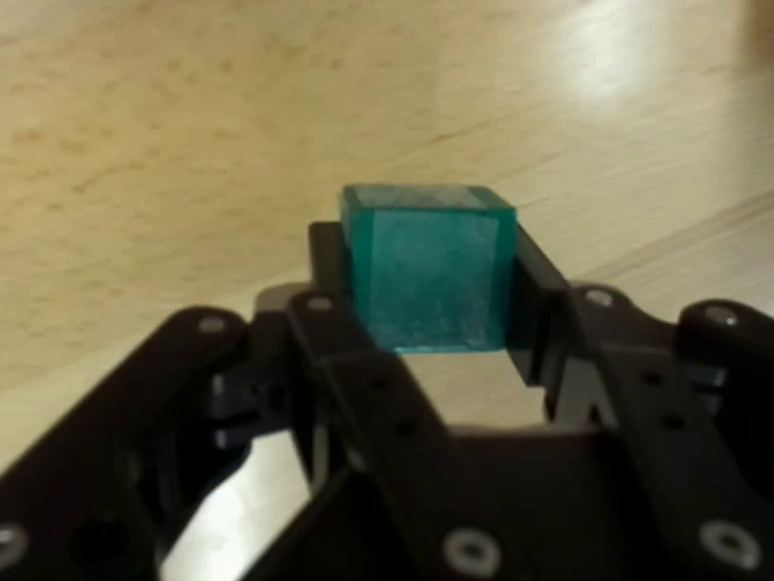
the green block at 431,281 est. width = 34 mm
